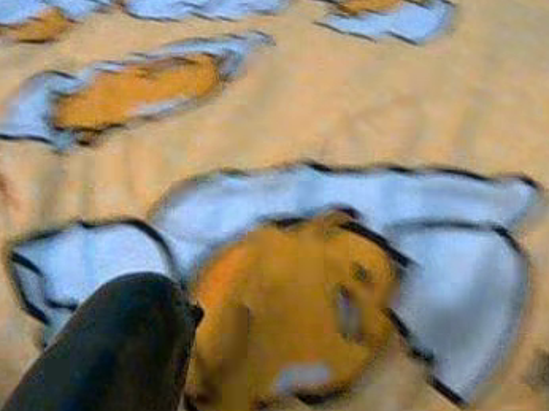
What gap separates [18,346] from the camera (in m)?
0.346

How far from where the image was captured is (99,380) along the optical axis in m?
0.071

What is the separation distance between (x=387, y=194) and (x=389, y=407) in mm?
127

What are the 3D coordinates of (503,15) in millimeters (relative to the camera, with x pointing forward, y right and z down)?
(577, 208, -172)

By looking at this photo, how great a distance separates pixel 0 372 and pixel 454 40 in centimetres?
41.1

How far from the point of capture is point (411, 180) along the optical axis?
1.305 ft

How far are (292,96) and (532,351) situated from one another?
0.813 feet

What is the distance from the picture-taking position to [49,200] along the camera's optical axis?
15.80 inches

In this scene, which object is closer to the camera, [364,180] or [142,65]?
[364,180]

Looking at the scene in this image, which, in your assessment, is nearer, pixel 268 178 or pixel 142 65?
pixel 268 178

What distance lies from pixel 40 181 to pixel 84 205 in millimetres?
33

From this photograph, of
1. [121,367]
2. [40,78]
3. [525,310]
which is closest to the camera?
[121,367]

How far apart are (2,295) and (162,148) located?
0.138 meters

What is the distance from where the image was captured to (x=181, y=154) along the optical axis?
0.430 metres

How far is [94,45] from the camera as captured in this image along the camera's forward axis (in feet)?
2.033

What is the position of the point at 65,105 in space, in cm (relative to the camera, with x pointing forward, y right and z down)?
(49.9, -15.1, -7.2)

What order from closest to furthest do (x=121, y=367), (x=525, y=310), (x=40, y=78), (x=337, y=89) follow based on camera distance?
(x=121, y=367)
(x=525, y=310)
(x=337, y=89)
(x=40, y=78)

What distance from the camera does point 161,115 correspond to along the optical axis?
1.562 feet

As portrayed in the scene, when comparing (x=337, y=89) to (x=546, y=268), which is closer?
(x=546, y=268)

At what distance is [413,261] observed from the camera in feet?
1.218

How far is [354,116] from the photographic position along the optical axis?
0.443 meters

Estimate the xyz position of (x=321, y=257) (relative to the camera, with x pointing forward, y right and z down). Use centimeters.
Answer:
(37.0, 2.7, 3.1)

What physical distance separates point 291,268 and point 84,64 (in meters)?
0.312
